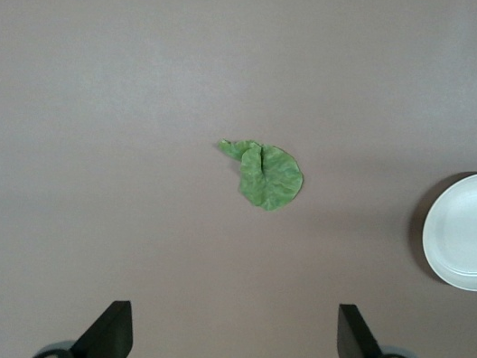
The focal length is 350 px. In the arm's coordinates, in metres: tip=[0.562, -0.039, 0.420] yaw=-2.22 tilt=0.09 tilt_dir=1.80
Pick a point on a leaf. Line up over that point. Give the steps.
Leaf: at (271, 176)
Spot straight below the gripper: (265, 187)
Offset right in the image ≈ 0.009 m
Offset up in the image ≈ 0.018 m
Image right, in the arm's axes = (cos(yaw), sin(yaw)) = (cos(-2.22), sin(-2.22)) = (-0.605, -0.797)
Image up, in the arm's axes = (-sin(yaw), cos(yaw)) = (0.797, -0.605)
Move = offset right × image right + offset up × image up = 0.009 × (-0.605, -0.797) + 0.018 × (0.797, -0.605) = (0.009, -0.018) m
Target = tip + move = (0.562, -0.039) + (0.009, -0.018) = (0.571, -0.057) m
Length of the move = √(0.009² + (-0.018)²) = 0.02012 m
Lined up before moving (within 0.02 m)? 0.02012 ≥ 0.02, so no
